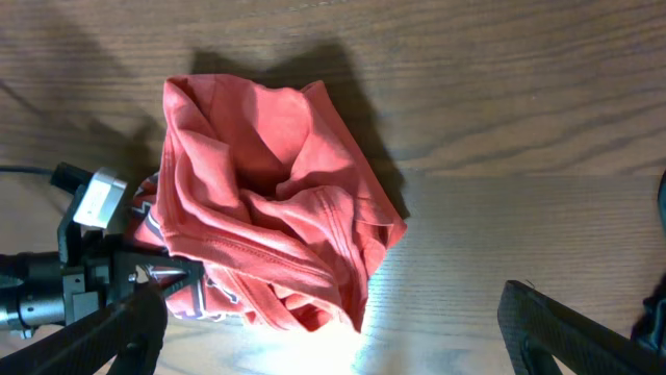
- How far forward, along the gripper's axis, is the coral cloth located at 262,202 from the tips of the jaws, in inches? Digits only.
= 6.0
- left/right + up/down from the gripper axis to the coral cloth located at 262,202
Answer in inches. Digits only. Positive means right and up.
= [-2.0, -1.8]
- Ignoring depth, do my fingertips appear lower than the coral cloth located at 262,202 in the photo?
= yes
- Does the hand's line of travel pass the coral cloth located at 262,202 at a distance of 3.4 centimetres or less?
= no
